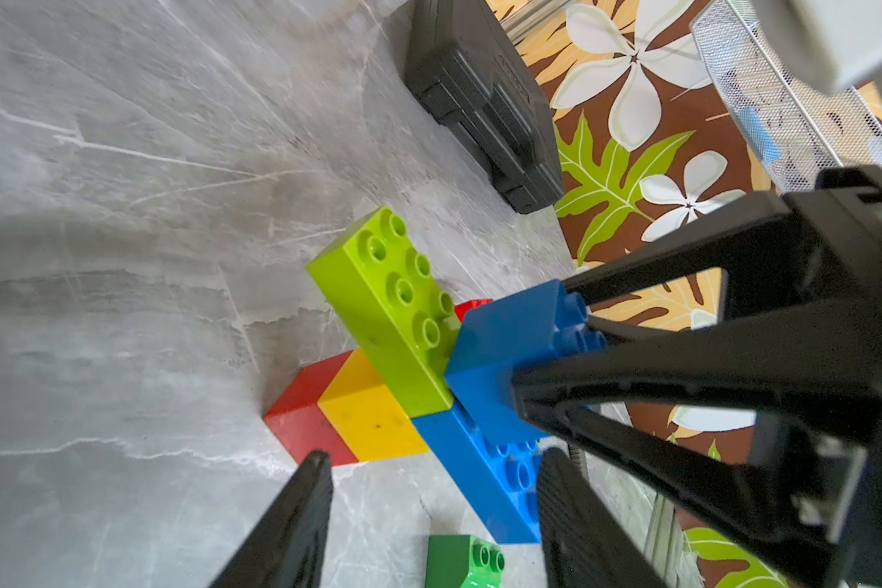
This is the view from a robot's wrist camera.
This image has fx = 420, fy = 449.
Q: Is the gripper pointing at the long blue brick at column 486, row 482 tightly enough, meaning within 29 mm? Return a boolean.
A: false
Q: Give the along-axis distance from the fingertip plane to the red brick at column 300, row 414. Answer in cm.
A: 6.1 cm
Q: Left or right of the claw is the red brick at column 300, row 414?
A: left
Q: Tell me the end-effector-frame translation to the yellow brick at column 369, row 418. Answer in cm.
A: left by 2.4 cm, then down by 4.0 cm, then forward by 5.0 cm
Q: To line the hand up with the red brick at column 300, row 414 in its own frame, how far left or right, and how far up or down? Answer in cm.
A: left by 5.5 cm, then down by 5.1 cm
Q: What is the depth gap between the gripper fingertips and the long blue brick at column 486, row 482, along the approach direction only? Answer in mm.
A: 34 mm
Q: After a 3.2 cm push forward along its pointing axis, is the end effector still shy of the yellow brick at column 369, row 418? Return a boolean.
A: true
